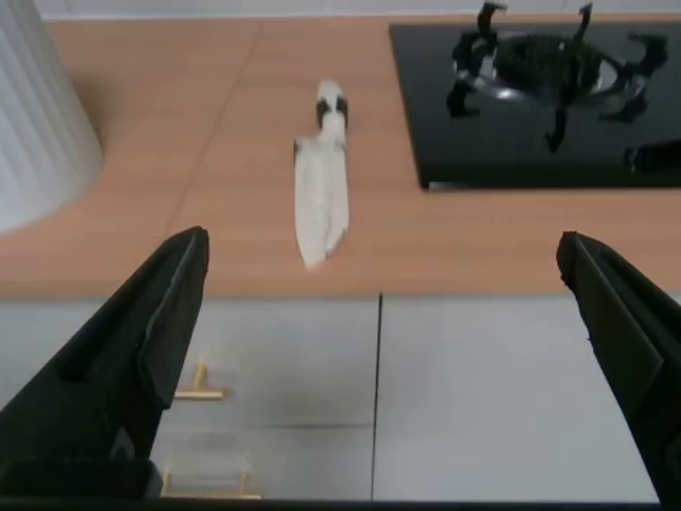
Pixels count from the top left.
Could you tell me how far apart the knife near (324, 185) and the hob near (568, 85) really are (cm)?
31.6
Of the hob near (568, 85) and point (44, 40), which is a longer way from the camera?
hob near (568, 85)
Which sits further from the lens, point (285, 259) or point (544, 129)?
point (544, 129)
